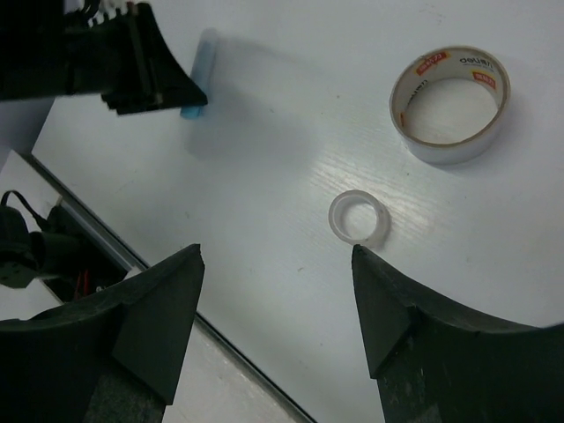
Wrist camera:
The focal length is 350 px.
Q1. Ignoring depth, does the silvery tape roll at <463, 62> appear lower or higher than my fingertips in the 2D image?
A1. higher

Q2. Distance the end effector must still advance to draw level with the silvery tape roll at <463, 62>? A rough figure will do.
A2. 188 mm

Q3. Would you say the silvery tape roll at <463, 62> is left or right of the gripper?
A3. right

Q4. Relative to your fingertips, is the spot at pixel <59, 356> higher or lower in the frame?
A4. lower

